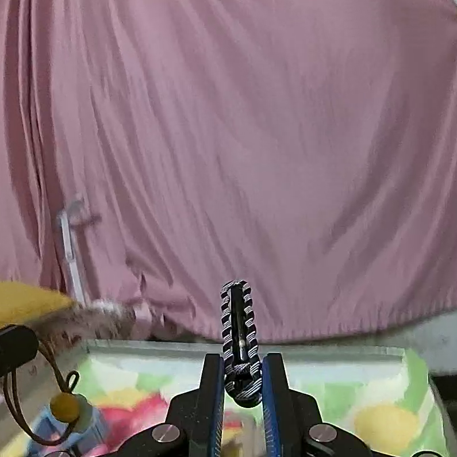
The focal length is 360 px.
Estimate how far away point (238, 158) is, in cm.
107.7
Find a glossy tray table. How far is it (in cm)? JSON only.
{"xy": [418, 364], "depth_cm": 26.4}
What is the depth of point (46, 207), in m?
1.251
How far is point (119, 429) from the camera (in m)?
0.266
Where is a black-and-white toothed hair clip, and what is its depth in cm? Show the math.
Pixel: (239, 336)
Endpoints: (222, 345), (257, 343)
Size in the image = √((257 − 222)² + (345 − 343)²) = 35 px
True size ≈ 1.3 cm
Distance from the camera = focal length × true size / size in the image = 360 × 1.3 / 35 = 13.4 cm
